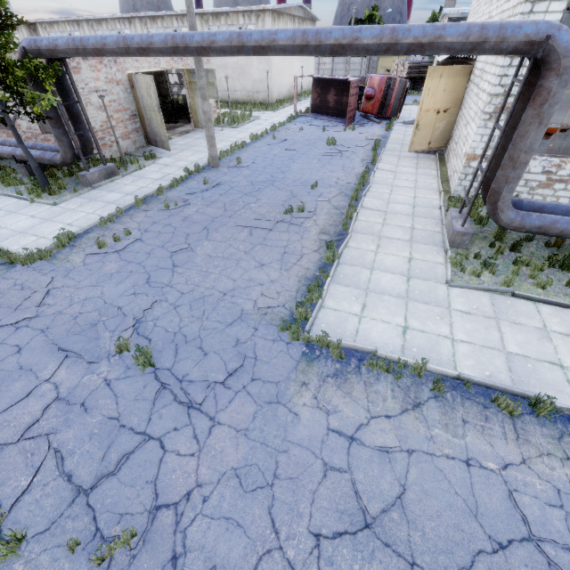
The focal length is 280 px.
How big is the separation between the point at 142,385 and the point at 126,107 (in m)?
18.5

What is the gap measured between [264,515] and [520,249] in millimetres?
10205

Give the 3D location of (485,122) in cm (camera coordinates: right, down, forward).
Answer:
(739, -598, 1048)

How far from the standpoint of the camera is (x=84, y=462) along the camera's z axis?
445cm

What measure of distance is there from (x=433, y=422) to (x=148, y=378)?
5.30m

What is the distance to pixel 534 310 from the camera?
694cm

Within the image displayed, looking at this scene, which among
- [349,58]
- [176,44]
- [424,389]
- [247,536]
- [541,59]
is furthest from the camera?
[349,58]

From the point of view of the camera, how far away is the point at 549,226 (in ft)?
26.0

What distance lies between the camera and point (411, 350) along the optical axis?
6055mm

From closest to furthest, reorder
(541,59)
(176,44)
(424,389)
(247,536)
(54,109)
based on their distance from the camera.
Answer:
(247,536) → (424,389) → (541,59) → (176,44) → (54,109)

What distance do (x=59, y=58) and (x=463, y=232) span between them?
54.1ft

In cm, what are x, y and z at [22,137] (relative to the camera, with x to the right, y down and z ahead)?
(-1655, -930, 1798)

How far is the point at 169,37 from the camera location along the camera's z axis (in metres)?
8.51

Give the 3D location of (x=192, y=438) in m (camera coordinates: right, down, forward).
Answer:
(-1.53, 2.55, 4.72)

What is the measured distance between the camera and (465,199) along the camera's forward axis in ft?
30.4

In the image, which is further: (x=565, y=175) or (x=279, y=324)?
(x=565, y=175)

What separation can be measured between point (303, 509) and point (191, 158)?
1770 centimetres

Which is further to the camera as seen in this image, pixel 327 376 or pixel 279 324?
pixel 279 324

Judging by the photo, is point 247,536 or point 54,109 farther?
point 54,109

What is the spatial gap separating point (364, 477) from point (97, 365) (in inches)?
213

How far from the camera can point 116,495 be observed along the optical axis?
13.4ft

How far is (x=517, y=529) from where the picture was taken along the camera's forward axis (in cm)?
379

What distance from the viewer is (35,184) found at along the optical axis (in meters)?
12.8
